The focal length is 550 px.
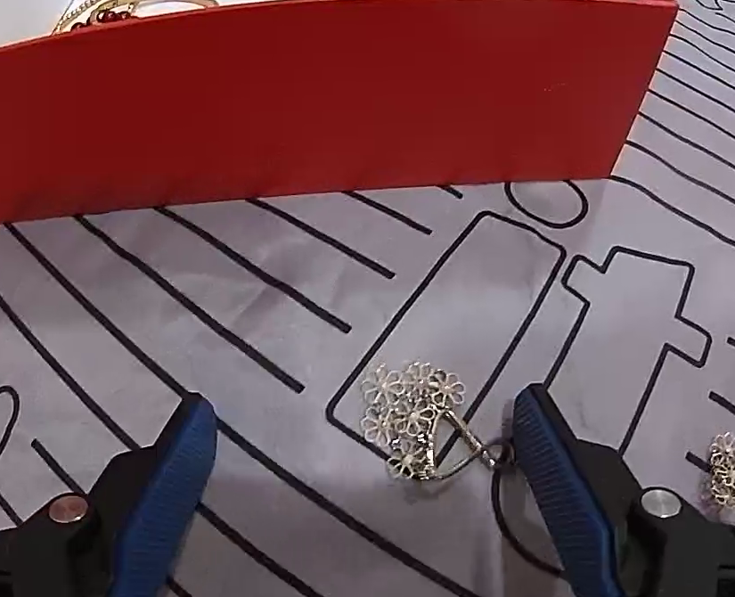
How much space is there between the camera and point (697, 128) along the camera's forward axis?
17.5cm

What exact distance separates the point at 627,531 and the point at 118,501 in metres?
0.081

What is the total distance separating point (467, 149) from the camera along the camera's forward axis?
14.6 cm

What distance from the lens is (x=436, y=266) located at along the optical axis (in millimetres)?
144

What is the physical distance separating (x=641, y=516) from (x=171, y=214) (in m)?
0.141

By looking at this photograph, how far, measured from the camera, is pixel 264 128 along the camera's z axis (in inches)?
5.21

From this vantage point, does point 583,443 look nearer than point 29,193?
Yes

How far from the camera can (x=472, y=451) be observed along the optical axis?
0.121 metres

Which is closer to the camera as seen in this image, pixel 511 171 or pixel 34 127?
pixel 34 127

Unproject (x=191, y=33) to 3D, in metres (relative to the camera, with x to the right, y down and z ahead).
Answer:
(-0.038, -0.057, 0.104)

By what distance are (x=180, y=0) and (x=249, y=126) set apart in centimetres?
14.0

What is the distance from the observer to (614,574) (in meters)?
0.067

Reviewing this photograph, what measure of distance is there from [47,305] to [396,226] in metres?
0.103

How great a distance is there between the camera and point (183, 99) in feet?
0.395

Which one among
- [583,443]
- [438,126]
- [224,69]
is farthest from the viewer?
[438,126]

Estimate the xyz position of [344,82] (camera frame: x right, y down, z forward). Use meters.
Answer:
(-0.005, -0.050, 0.121)

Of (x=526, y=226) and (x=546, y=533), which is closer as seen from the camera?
(x=546, y=533)

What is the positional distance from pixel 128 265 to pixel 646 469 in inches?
5.79

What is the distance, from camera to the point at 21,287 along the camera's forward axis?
5.53 inches

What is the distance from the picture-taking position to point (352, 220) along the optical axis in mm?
152

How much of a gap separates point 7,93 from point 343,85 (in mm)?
86

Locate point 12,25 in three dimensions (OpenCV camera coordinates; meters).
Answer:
(-0.152, -0.113, 0.176)

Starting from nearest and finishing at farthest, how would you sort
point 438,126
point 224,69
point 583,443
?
point 583,443
point 224,69
point 438,126
